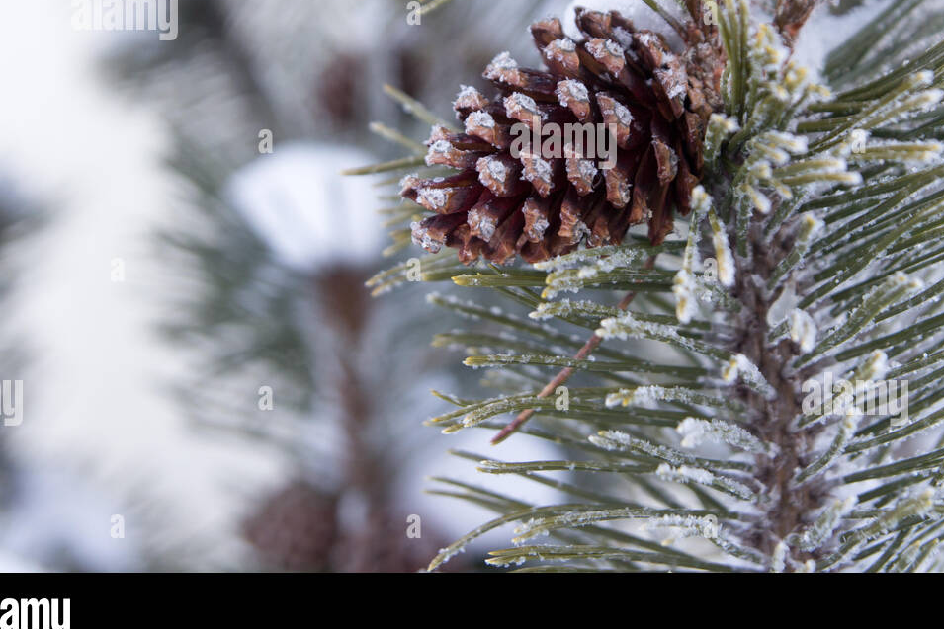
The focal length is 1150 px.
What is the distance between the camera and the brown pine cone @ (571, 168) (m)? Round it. ~0.16 m.
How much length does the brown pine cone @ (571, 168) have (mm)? ~49 mm.
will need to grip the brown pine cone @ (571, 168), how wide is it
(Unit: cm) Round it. ~3 cm.
